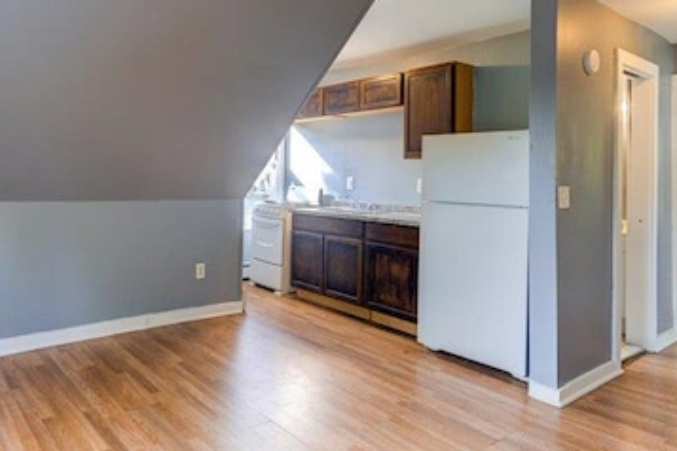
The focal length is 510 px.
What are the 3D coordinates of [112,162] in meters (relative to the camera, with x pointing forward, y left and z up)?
(3.17, 1.49, 0.42)

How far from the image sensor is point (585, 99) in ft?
10.5

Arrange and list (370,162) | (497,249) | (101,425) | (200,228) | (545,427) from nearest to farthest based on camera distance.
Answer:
(101,425), (545,427), (497,249), (200,228), (370,162)

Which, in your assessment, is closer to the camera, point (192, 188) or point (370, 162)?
point (192, 188)

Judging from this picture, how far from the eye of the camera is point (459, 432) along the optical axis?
2.66m

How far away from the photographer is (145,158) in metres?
3.28

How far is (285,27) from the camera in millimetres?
2827

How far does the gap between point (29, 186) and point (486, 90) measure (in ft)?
11.2

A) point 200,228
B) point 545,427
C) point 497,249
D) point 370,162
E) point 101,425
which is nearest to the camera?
point 101,425

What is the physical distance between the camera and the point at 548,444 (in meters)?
2.67

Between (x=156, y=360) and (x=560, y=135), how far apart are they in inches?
106

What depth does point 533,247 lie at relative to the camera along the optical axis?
3.15 metres

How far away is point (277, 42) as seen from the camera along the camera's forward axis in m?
2.91

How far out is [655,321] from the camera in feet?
13.7

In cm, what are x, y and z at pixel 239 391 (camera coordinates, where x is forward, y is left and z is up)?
(287, 56, -89)

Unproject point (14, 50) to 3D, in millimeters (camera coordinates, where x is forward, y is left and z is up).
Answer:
(2125, 1524, 822)

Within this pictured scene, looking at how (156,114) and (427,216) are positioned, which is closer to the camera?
(156,114)

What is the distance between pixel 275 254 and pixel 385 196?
1.18 meters

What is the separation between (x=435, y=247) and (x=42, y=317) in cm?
268

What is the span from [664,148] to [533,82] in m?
1.75

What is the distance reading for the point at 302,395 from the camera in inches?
114

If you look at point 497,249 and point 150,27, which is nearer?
point 150,27

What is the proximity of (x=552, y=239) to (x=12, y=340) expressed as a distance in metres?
3.30
